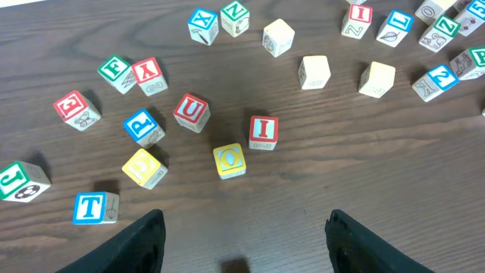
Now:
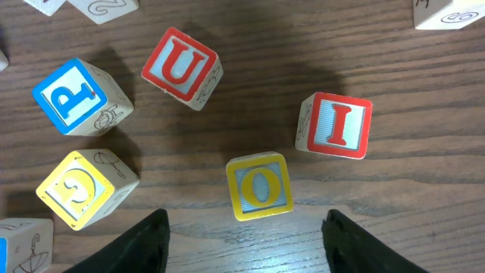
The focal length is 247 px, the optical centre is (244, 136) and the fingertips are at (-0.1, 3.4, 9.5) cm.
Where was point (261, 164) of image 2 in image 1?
[230, 148]
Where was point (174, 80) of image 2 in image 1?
[188, 114]
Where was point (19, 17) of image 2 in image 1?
[108, 95]
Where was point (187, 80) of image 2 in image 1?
[194, 114]
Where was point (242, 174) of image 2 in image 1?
[221, 153]
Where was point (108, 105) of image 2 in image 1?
[157, 128]
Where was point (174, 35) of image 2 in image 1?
[188, 96]
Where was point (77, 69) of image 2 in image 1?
[144, 112]
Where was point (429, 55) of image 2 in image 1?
[310, 100]
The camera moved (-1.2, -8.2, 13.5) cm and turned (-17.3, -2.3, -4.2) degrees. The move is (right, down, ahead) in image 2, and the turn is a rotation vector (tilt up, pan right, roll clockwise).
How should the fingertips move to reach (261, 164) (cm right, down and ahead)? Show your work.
Same point in image 1: (230, 148)
Lens distortion: small
Without the rotation = (230, 148) rotated by (17.3, 2.3, 4.2) degrees = (242, 71)
Shift in y = 71 - 164 = -93 px
Pixels from centre = 71 - 136 = -65 px
Depth = (focal length * move down - pixels from centre * move ahead) / shift = (247 * (-8.2) - (-65) * 13.5) / (-93) = (-2025.4 - (-877.5)) / (-93) = -1147.9 / (-93) = 12.3 cm
Right of the camera = (x - centre x) * depth / focal length = (261 - 244) * 12.3 / 247 = 0.8 cm
Down from the camera = (y - centre y) * depth / focal length = (164 - 136) * 12.3 / 247 = 1.4 cm
Offset = (right, down, depth) - fingertips = (0.8, 1.4, 12.3) - (-0.1, 3.4, 9.5) = (0.9, -2.0, 2.8) cm
Is that point where the fingertips would close? no
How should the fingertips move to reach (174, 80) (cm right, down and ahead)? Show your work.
Same point in image 1: (188, 114)
Lens distortion: small
Without the rotation = (188, 114) rotated by (17.3, 2.3, 4.2) degrees = (199, 31)
Shift in y = 31 - 80 = -49 px
Pixels from centre = 31 - 136 = -105 px
Depth = (focal length * move down - pixels from centre * move ahead) / shift = (247 * (-8.2) - (-105) * 13.5) / (-49) = (-2025.4 - (-1417.5)) / (-49) = -607.9 / (-49) = 12.4 cm
Right of the camera = (x - centre x) * depth / focal length = (174 - 244) * 12.4 / 247 = -3.5 cm
Down from the camera = (y - centre y) * depth / focal length = (80 - 136) * 12.4 / 247 = -2.8 cm
Offset = (right, down, depth) - fingertips = (-3.5, -2.8, 12.4) - (-0.1, 3.4, 9.5) = (-3.4, -6.2, 2.9) cm
Is that point where the fingertips would close? no
